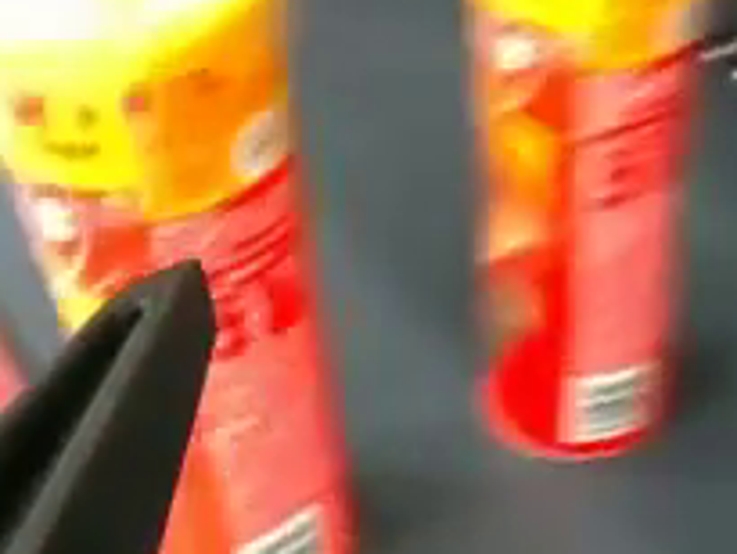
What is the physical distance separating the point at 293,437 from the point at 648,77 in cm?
13.4

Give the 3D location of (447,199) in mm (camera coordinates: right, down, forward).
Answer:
(36, -33, 514)

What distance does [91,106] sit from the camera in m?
0.232

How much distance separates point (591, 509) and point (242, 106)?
0.214 meters

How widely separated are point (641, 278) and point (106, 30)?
0.619 ft

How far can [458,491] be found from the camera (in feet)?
1.325

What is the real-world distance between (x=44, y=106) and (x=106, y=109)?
0.011 metres

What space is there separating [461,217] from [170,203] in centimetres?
26.9

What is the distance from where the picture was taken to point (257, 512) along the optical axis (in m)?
0.328

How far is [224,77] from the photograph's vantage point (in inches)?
9.33

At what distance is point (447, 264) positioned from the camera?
0.486 meters

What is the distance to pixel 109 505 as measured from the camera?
0.102m

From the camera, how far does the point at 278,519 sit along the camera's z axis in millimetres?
335

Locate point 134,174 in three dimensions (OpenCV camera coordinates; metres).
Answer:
(-0.045, -0.020, 0.243)

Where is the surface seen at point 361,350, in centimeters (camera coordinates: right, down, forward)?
(-0.1, 2.9, 45.5)

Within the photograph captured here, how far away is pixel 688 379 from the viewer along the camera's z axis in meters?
0.431

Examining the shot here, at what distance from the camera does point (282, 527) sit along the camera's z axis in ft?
1.110

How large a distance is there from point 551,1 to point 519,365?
0.140m
